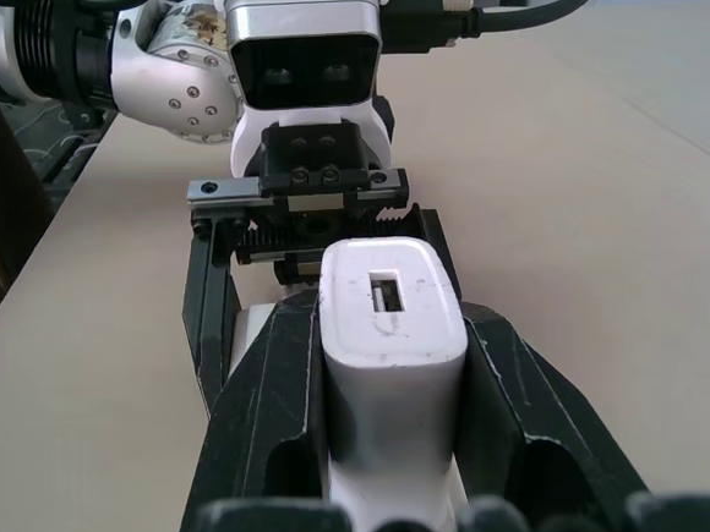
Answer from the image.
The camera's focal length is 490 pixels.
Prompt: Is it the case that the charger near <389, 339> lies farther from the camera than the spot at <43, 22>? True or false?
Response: false

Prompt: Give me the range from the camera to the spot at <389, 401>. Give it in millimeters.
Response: 72 millimeters

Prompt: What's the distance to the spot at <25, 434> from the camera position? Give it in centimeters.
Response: 16.0 centimeters

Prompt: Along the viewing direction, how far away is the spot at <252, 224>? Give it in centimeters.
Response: 17.0 centimeters

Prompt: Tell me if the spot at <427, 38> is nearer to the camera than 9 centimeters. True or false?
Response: false

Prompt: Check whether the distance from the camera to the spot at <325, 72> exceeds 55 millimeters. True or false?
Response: true

